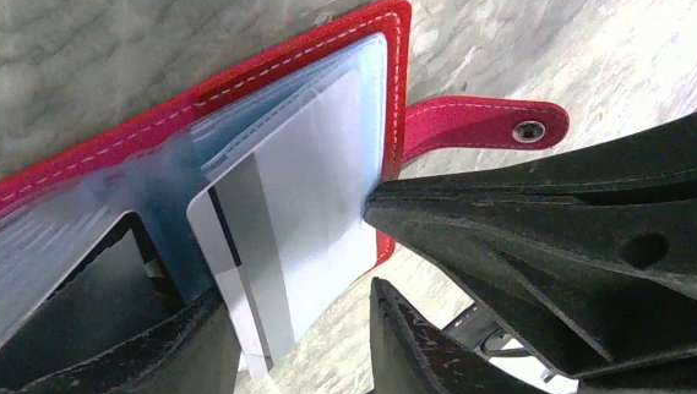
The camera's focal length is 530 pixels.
Which of the spot at pixel (191, 260) or the spot at pixel (97, 387) is the shorter distance from the camera?
That's the spot at pixel (97, 387).
Estimate how far from the lens the spot at pixel (288, 4) is.
It's about 4.5 in away.
Say which is more distant from the camera: the spot at pixel (199, 283) or the spot at pixel (440, 245).
The spot at pixel (440, 245) lies farther out.
The spot at pixel (676, 294) is how far from the camera?
The spot at pixel (676, 294) sits about 5.0 in away.
Determine the distance from the spot at pixel (199, 283) to the spot at pixel (191, 260).
roughly 0.4 in
